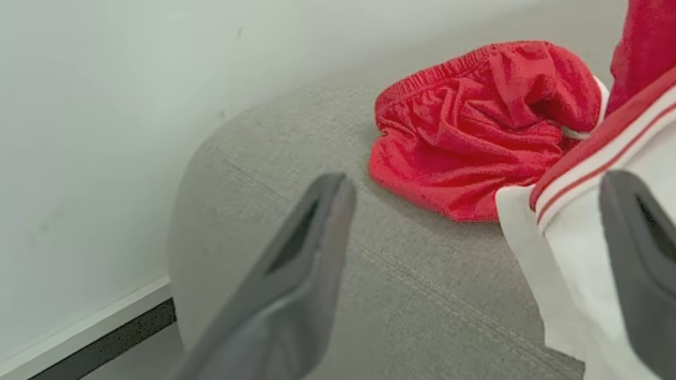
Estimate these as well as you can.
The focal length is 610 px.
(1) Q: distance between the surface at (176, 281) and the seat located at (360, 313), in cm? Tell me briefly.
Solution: The distance of the surface at (176, 281) from the seat located at (360, 313) is about 23.4 centimeters.
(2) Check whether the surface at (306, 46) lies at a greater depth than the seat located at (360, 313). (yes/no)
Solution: yes
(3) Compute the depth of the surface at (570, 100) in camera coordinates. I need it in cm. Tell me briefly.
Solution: The distance between the lens and the surface at (570, 100) is 41.7 centimeters.
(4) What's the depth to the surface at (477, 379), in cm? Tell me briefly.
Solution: The distance between the lens and the surface at (477, 379) is 38.0 centimeters.
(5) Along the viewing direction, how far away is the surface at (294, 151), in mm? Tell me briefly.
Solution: The range from the camera to the surface at (294, 151) is 514 millimeters.
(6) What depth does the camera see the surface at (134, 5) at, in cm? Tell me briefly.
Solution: Relative to the camera, the surface at (134, 5) sits at a depth of 59.6 centimeters.
